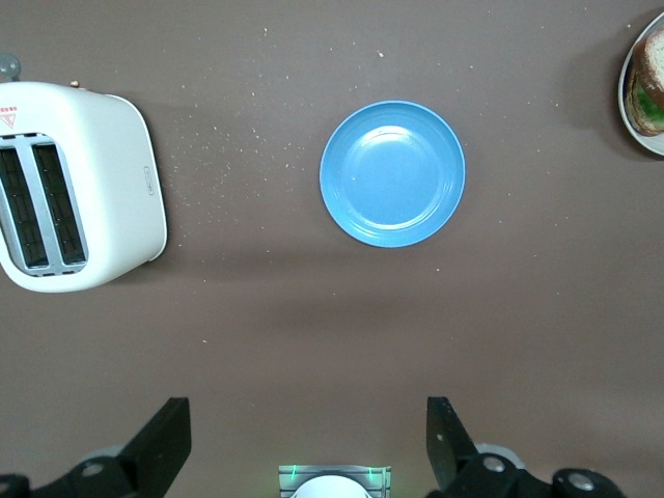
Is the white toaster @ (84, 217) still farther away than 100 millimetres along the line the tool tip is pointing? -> yes
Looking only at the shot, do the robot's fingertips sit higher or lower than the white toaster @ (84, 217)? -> In the shot, the robot's fingertips appear lower than the white toaster @ (84, 217).
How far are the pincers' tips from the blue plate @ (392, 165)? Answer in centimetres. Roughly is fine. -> It's 45 centimetres.
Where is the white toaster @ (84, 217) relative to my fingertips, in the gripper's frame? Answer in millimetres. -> Move 254 millimetres to the left, 78 millimetres up and 263 millimetres forward.
